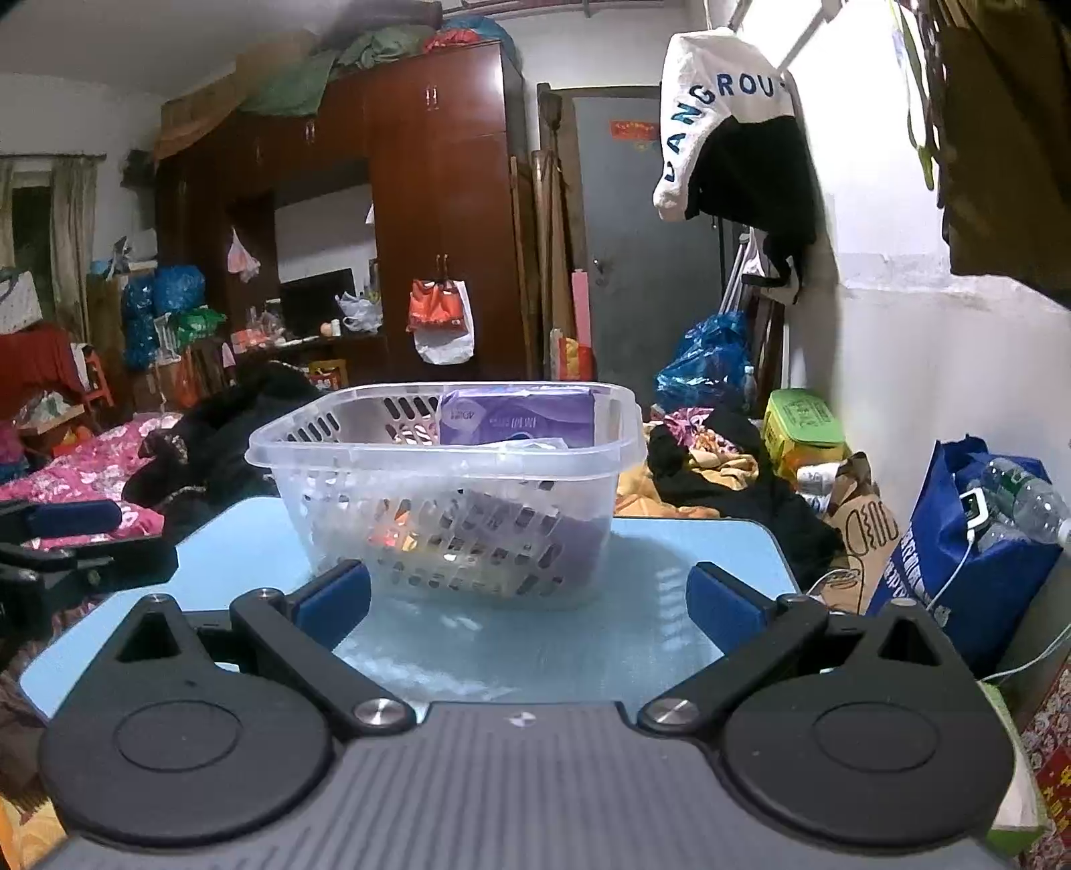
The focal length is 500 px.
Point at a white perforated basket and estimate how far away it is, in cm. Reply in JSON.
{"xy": [369, 484], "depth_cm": 31.8}
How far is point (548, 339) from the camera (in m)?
2.663
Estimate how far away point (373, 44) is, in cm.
200.4
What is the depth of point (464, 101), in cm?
209.3
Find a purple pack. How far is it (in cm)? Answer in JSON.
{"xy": [496, 412], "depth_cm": 35.9}
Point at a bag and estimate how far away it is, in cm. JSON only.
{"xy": [931, 542], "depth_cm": 45.9}
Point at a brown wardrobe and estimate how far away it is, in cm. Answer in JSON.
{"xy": [433, 128], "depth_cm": 216.9}
